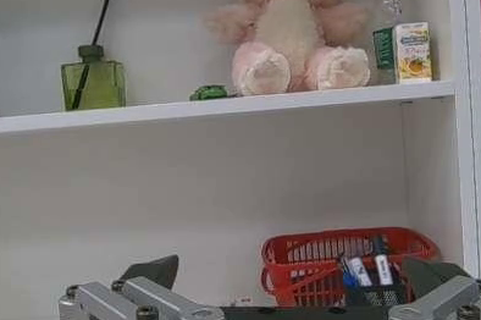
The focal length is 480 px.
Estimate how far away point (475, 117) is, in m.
0.585
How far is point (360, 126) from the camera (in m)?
0.821
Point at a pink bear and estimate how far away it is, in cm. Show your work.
Pixel: (293, 28)
Endpoints: (210, 16), (358, 5)
Apparent size = √((358 - 210)² + (16 - 5)²) = 148 px
Real size ≈ 22.0 cm
Distance = focal length · real size / apparent size = 480 · 22.0 / 148 = 71.4 cm
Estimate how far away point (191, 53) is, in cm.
81.4
